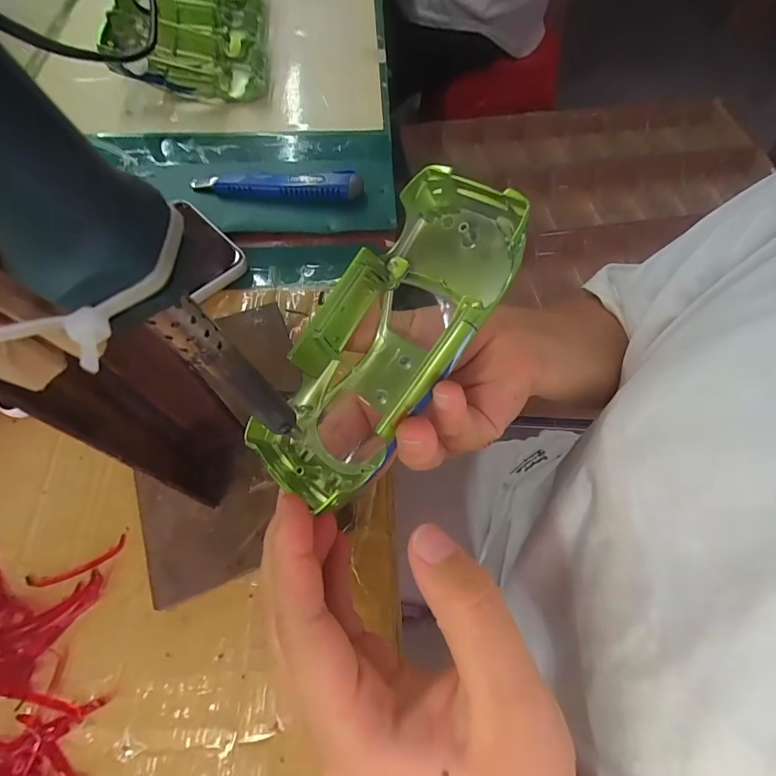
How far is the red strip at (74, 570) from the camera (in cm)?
20.8
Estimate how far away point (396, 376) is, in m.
0.148
